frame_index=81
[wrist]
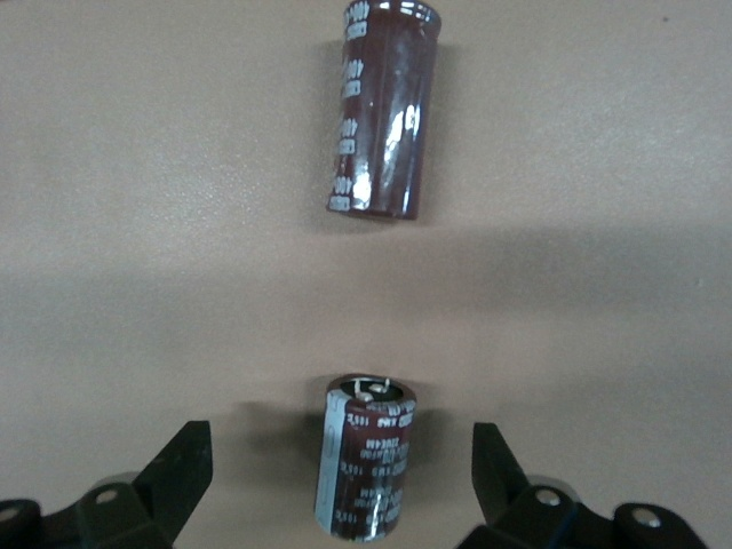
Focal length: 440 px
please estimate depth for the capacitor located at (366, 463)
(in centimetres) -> Somewhere near 13.7 centimeters.
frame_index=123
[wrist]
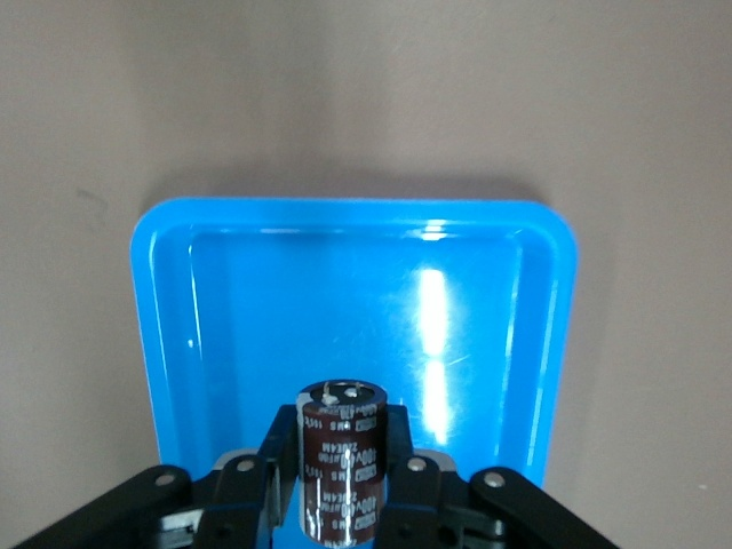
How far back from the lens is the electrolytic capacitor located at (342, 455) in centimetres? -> The depth is 13.4 centimeters.
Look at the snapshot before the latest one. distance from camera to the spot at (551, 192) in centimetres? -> Somewhere near 15.3 centimeters.
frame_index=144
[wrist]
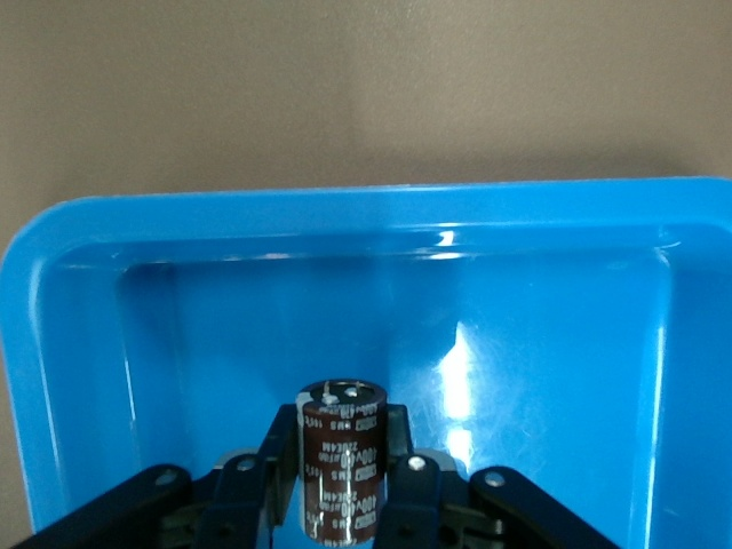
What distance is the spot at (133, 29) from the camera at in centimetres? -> 15.7 centimeters or so.
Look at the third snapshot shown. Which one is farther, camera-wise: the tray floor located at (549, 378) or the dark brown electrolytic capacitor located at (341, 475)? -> The tray floor is more distant.
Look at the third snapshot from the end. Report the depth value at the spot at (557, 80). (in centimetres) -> About 14.9 centimeters.
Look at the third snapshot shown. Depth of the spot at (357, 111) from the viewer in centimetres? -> About 16.2 centimeters from the camera.
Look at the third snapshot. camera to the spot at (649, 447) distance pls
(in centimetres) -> The spot at (649, 447) sits about 18.2 centimeters away.
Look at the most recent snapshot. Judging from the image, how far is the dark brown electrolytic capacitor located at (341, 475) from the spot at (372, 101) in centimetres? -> Roughly 12.8 centimeters in a straight line.
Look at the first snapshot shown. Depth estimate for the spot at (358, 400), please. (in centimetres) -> Roughly 13.9 centimeters.
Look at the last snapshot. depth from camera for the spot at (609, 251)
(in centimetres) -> About 16.7 centimeters from the camera.
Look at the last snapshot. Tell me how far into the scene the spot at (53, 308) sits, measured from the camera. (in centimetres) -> Approximately 14.6 centimeters.
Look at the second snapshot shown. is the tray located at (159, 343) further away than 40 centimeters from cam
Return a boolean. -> false
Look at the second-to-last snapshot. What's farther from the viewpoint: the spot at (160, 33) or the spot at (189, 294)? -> The spot at (189, 294), I'd say.
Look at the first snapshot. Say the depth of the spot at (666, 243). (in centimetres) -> Looks like 15.4 centimeters.
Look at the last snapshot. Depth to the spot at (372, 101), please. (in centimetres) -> Close to 16.1 centimeters.
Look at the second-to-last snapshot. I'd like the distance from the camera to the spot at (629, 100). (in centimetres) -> 26.3 centimeters.
